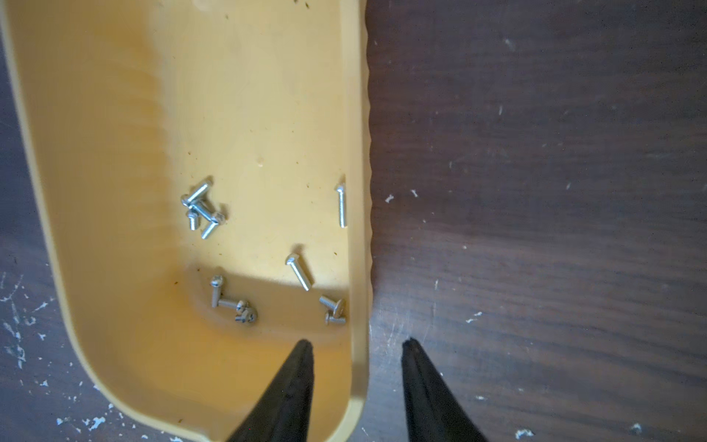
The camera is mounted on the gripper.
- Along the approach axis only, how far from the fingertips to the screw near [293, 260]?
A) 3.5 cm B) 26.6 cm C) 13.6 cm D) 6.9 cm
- D
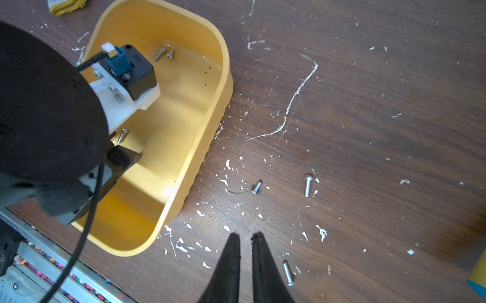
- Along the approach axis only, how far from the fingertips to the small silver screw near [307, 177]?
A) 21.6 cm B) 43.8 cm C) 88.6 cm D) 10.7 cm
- D
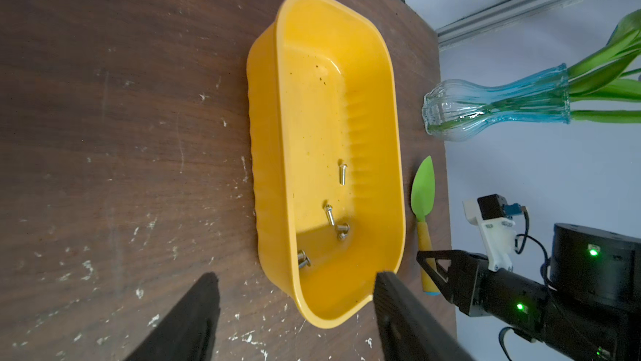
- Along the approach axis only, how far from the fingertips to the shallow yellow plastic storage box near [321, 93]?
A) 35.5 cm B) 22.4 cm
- B
